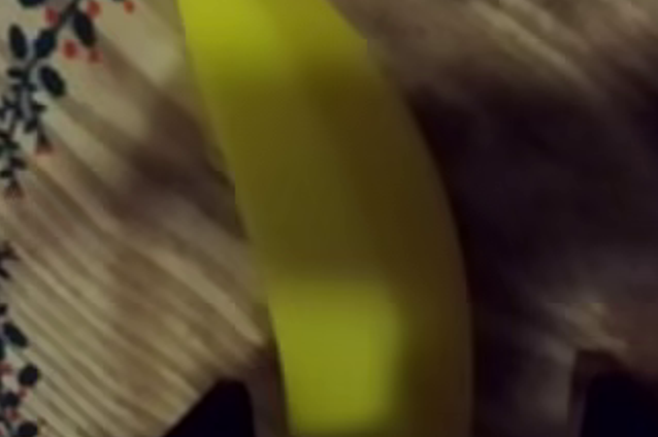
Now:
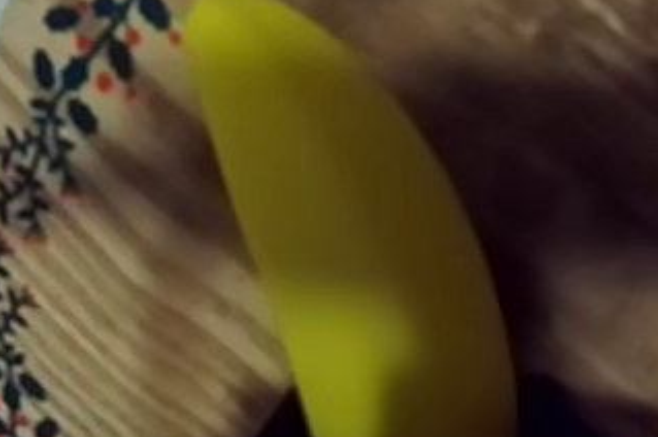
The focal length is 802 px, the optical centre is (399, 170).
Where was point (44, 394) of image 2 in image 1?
[25, 342]
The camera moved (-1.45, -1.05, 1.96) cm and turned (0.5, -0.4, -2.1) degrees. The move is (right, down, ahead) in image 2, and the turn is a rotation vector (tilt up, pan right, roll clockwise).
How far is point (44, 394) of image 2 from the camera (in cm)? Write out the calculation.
In image 1: (25, 342)
Lens distortion: too large to triangulate
Depth by eye: about 18.6 cm
